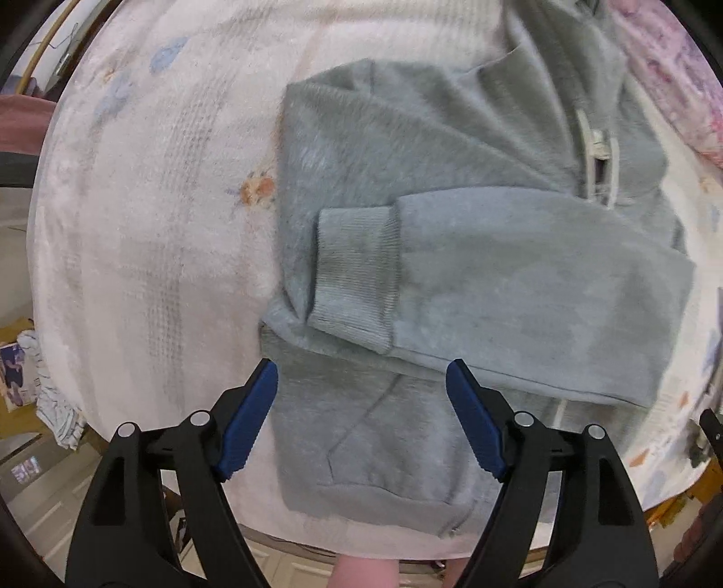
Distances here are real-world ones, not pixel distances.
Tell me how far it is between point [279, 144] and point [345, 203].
95 millimetres
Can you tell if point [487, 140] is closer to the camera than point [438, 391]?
yes
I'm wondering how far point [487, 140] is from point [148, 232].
385 millimetres
